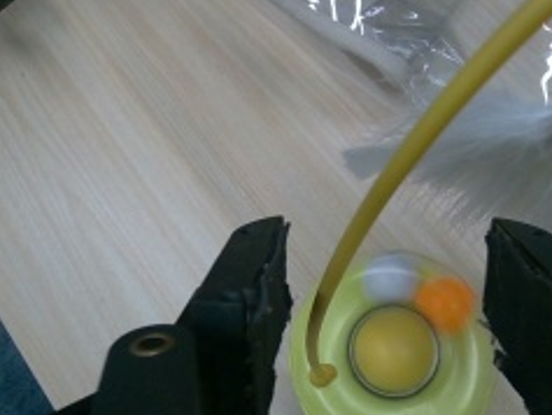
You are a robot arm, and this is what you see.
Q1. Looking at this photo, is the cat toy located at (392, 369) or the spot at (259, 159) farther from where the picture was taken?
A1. the spot at (259, 159)

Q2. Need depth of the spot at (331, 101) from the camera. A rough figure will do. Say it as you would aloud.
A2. eleven inches

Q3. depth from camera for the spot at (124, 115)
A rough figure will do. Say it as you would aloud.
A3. twelve inches

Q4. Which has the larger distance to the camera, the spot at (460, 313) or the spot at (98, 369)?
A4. the spot at (98, 369)

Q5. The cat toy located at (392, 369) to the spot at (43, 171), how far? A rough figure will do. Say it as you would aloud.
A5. nine inches

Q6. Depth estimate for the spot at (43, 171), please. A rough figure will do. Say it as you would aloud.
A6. twelve inches

